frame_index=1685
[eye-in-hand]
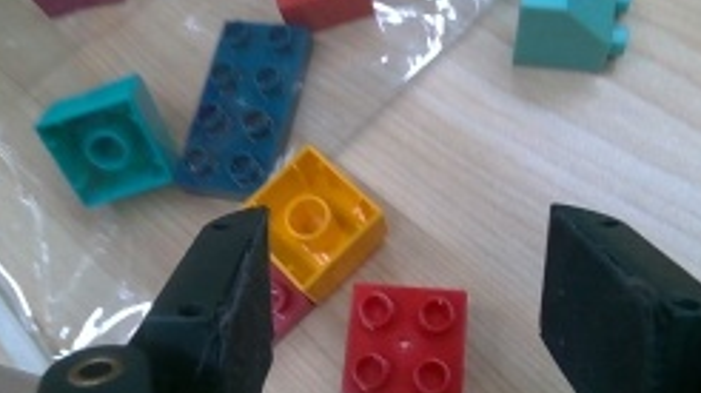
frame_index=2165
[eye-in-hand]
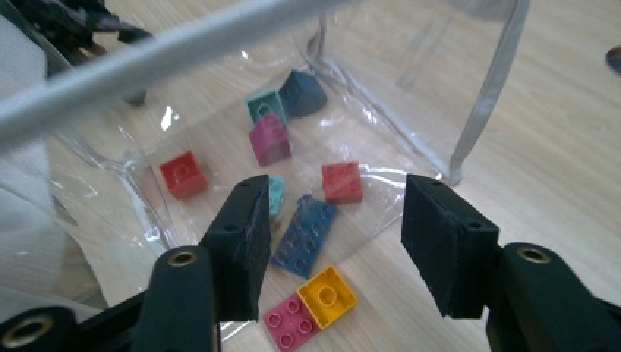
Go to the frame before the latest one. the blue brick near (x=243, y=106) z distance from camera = 20.5 cm
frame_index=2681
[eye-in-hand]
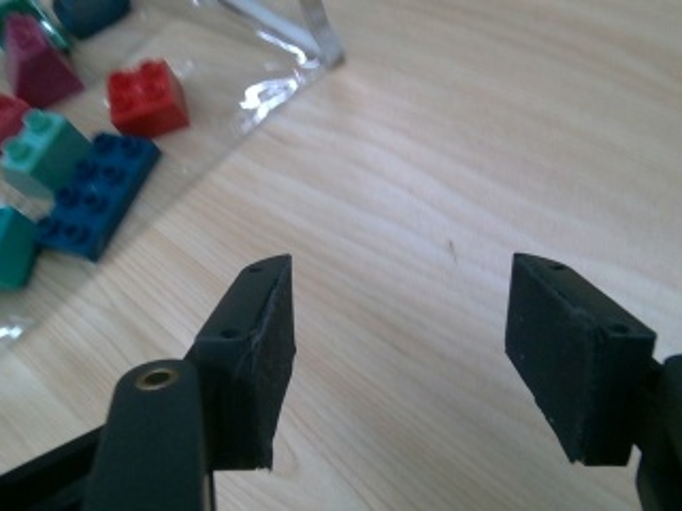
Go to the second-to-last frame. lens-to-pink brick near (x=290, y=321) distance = 22.7 cm
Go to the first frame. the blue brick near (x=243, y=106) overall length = 6.3 cm
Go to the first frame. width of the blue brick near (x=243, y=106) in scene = 3.2 cm
